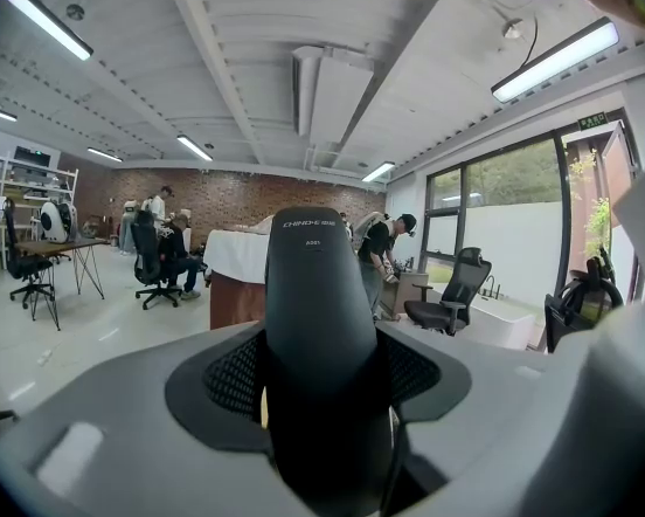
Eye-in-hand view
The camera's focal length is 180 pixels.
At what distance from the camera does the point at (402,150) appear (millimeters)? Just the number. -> 2813
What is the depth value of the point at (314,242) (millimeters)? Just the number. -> 112
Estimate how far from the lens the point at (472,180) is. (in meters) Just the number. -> 2.244
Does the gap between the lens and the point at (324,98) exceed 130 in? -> No.
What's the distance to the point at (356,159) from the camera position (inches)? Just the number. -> 134.0
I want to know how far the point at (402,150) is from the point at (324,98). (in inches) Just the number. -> 81.8
